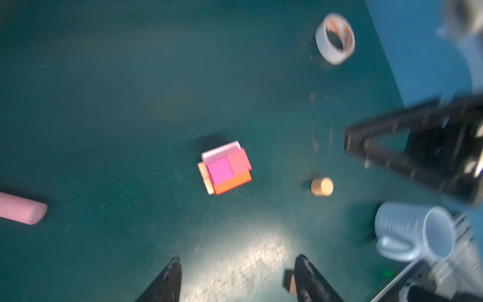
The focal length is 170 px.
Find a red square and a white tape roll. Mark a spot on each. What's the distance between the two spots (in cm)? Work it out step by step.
Red square: pixel (239, 161), depth ≈ 24.7 cm
White tape roll: pixel (336, 24), depth ≈ 40.0 cm
Difference in the image plane ≈ 38.2 cm
Depth difference = 40.0 − 24.7 = 15.3 cm
Distance = √(difference in the image plane² + depth difference²) = √(38.2² + 15.3²) = 41.2 cm
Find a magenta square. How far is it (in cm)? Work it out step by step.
Pixel: (218, 167)
Edges: (216, 160), (224, 181)
Apparent span = √((224 − 216)² + (181 − 160)²) = 22 px
Actual span ≈ 3.0 cm
Distance = focal length × actual span ÷ apparent span = 170 × 3.0 ÷ 22 = 23.2 cm
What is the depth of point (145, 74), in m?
0.280
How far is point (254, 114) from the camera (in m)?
0.330
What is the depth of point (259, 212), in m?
0.309
